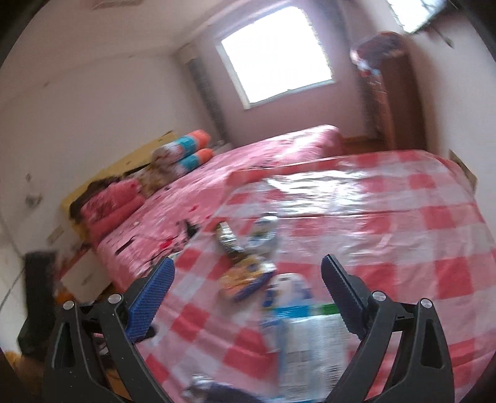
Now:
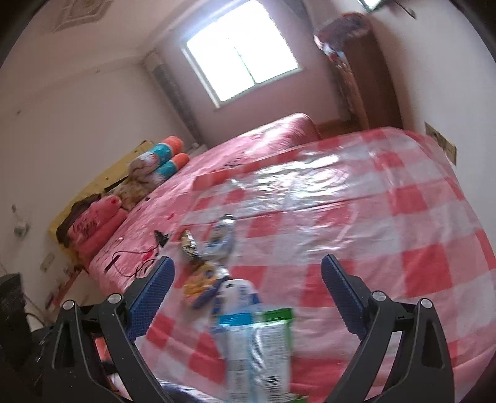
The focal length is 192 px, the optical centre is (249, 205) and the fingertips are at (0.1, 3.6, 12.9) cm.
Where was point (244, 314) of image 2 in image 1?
[300, 307]
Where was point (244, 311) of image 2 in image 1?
[300, 305]
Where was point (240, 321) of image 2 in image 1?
[297, 313]
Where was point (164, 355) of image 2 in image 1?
[193, 348]
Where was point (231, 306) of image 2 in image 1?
[286, 299]
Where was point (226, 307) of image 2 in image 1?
[281, 299]
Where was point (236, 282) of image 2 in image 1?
[291, 276]
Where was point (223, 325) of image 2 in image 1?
[280, 318]
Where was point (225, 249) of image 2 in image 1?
[270, 244]
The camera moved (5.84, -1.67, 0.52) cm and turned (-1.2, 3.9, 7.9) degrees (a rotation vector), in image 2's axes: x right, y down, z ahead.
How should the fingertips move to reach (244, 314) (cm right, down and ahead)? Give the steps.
Match in image 1: (300, 307)
Lens distortion: too large to triangulate
Estimated depth ≈ 16.3 cm
Right of the camera ≈ -0.5 cm
Down from the camera ≈ 10.5 cm
Offset = (right, down, depth) - fingertips = (-0.5, 10.5, 16.3) - (0.1, 3.6, 12.9) = (-0.6, 6.9, 3.4) cm
Would the fingertips close on that exact spot? no
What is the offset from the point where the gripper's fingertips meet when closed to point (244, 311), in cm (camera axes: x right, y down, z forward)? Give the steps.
Match in image 1: (300, 305)
Lens distortion: too large to triangulate
Estimated depth ≈ 17.9 cm
Right of the camera ≈ -0.5 cm
Down from the camera ≈ 11.1 cm
Offset = (right, down, depth) - fingertips = (-0.5, 11.1, 17.9) - (0.1, 3.6, 12.9) = (-0.6, 7.5, 5.0) cm
Would the fingertips close on that exact spot? no
